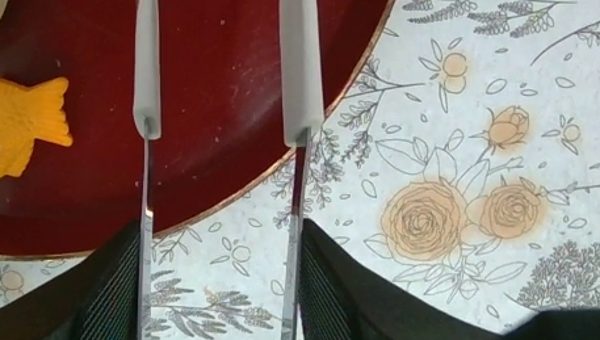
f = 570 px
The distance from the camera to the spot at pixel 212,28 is 22.9 centimetres.
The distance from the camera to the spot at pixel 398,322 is 8.2 centimetres.
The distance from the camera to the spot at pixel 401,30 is 24.5 centimetres.
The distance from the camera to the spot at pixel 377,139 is 25.5 centimetres.
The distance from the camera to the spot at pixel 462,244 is 27.5 centimetres.
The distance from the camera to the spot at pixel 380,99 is 25.1 centimetres.
